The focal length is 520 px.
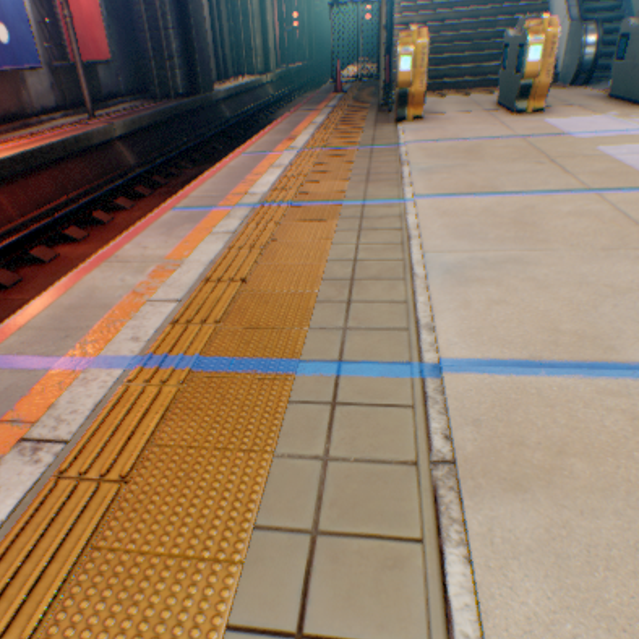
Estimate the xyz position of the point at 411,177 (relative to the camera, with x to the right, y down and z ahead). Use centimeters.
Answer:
(94, -147, 580)

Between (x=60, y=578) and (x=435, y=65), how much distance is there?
51.4ft

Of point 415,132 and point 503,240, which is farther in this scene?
point 415,132

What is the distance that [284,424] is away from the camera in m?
2.07

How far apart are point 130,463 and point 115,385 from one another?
2.06 ft

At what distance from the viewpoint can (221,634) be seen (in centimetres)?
126

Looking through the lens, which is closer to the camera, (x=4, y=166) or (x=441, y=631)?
(x=441, y=631)

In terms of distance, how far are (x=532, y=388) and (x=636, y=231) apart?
91.5 inches

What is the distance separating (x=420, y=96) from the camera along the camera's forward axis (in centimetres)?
953

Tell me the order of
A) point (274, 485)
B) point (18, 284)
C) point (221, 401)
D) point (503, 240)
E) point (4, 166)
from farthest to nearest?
1. point (4, 166)
2. point (18, 284)
3. point (503, 240)
4. point (221, 401)
5. point (274, 485)

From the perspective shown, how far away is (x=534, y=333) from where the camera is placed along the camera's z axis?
262 cm

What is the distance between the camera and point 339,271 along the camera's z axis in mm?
3548

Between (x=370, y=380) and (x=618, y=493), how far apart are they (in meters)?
1.02

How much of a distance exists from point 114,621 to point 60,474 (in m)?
0.71

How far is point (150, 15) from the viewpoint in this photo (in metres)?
18.7

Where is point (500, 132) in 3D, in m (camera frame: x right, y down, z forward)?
(2.57, -2.65, 8.08)

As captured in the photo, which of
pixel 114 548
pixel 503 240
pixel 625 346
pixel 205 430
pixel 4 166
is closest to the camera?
pixel 114 548

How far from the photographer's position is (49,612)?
1.31 meters

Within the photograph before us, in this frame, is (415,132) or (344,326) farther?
(415,132)

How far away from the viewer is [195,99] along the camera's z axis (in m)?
19.4

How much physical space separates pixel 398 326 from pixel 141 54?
22.5 m

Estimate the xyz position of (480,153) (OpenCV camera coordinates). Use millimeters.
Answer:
(1931, -1974, 6758)

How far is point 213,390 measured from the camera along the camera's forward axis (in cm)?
230
